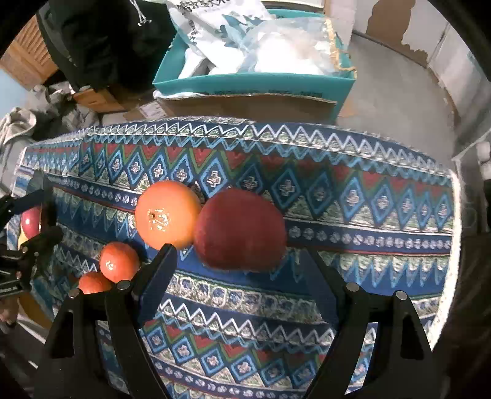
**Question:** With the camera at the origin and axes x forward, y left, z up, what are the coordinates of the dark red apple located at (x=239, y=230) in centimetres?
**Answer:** (12.1, -0.1, -2.1)

